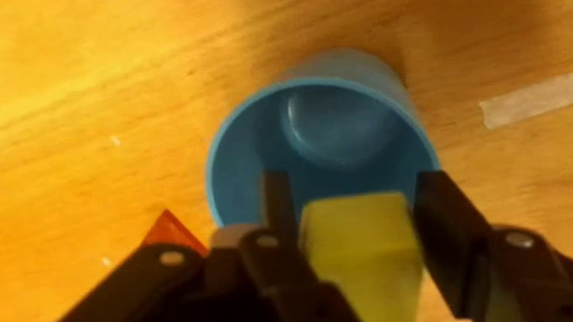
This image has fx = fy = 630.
What's the depth of point column 111, row 140 in this frame? Round it.
Answer: Approximately 0.30 meters
Range to the yellow block at column 362, row 240? Round it.
Answer: Approximately 0.15 meters
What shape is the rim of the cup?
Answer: The rim of the cup is round.
Say the depth of point column 82, row 199. Round it.
Answer: Approximately 0.32 meters
I'd like the distance from the camera to point column 191, row 299. Round it.
Answer: Approximately 0.11 meters
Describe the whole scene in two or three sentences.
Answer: A dark gripper holds a yellow, block-like object over a blue cup on a wooden surface. A red-orange object is partly visible beside the gripper, and a pale strip lies on the wood at the right. The view is slightly blurry.
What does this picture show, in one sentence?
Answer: It shows a robot-style gripper with a yellow object near the opening of a blue cup on a wooden surface.
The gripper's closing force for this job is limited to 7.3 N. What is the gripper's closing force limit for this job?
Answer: The closing force limit is 7.3 N.
